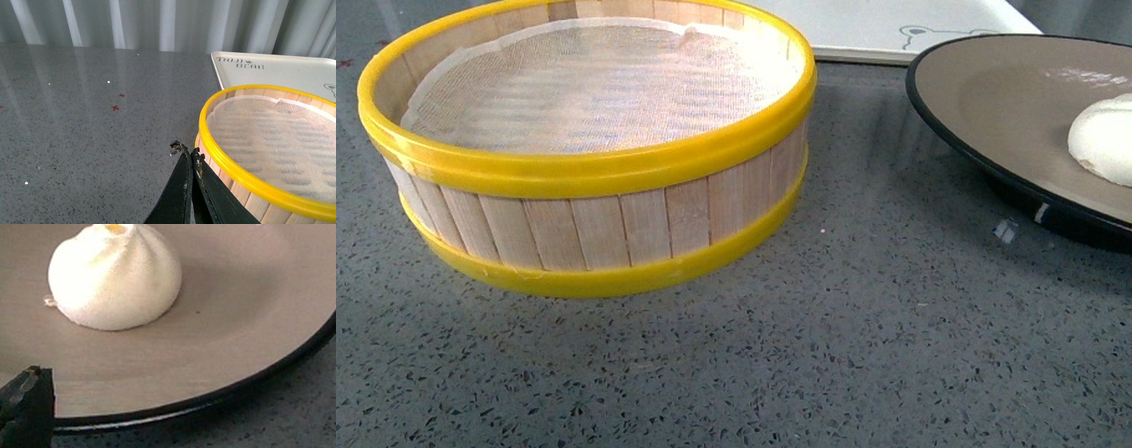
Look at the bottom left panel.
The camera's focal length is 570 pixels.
For this image, determine the depth of the beige plate at <253, 281>. No need to be exact. Spell it out.

two hundred sixty-eight millimetres

Grasp planning: width of the white pleated bun at <115, 278>? No need to be exact. Spell it out.

fifty-four millimetres

Depth to the white pleated bun at <115, 278>, please. No need to be exact. Spell it out.

two hundred twenty-eight millimetres

